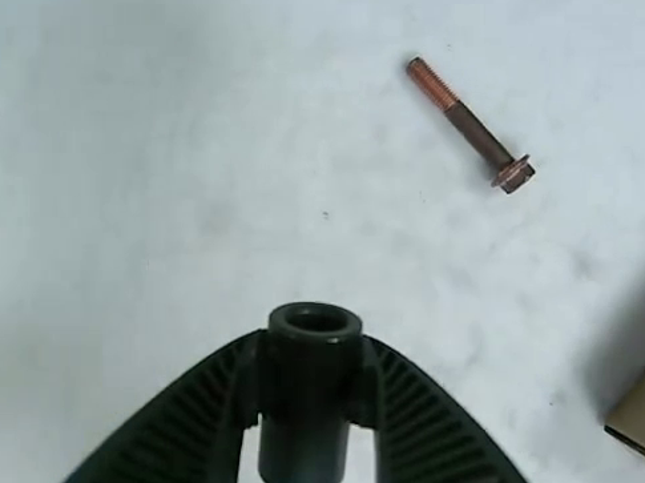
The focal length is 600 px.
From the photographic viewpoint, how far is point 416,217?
0.263m

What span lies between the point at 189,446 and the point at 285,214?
17.6cm

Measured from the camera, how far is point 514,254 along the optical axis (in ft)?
0.860

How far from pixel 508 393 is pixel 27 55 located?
10.14 inches

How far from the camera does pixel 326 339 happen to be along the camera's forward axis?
4.56 inches

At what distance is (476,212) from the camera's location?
262mm

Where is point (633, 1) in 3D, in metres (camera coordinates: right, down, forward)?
(0.133, -0.102, 0.259)

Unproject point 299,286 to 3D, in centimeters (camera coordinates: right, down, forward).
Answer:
(-1.0, 2.0, 26.5)

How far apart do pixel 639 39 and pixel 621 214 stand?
0.075 metres

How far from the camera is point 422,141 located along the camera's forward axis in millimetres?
263

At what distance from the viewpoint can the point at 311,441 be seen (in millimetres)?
122

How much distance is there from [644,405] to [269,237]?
0.173 metres

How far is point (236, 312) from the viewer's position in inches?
10.45

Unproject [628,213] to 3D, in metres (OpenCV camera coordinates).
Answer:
(0.133, -0.012, 0.261)

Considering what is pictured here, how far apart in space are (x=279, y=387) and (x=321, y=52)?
18.2 cm

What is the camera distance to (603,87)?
0.854 feet

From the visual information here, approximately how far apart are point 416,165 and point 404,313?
6.5cm

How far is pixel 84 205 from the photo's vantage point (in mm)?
266
